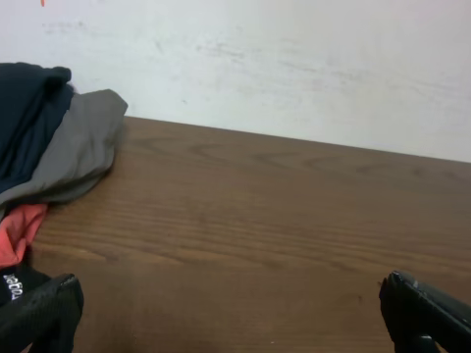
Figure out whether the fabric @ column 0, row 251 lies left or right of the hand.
Left.
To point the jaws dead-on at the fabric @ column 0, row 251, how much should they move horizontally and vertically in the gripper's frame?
Left 17.8 cm, then down 8.5 cm.
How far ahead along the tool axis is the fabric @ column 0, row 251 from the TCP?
About 12.0 cm.
